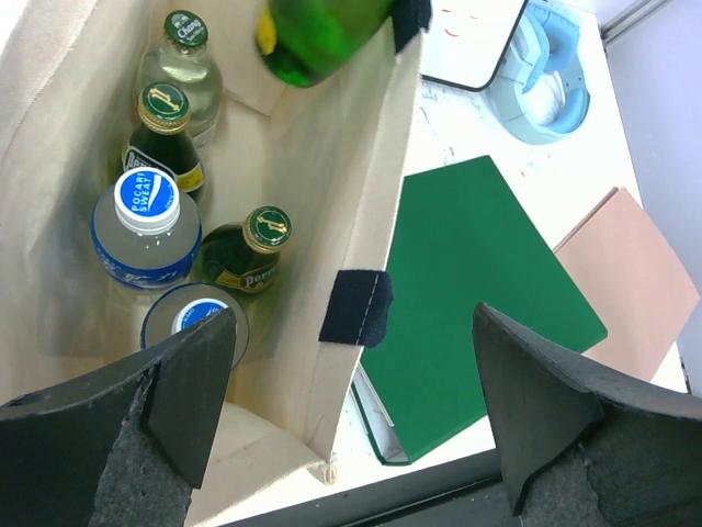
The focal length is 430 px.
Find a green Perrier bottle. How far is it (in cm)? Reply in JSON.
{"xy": [239, 255], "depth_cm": 29.4}
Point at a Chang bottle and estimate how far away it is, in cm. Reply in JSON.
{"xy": [181, 60], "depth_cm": 29.3}
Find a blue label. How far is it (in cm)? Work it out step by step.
Position in the image: (147, 192)
Opposite edges: (137, 214), (157, 174)
Span in the image = √((157 - 137)² + (214 - 174)²) = 45 px
True span ≈ 2.3 cm
Depth = focal length × true span / span in the image = 430 × 2.3 / 45 = 22.0 cm
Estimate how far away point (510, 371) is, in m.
0.112
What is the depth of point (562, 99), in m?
0.704
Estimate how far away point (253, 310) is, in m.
0.355
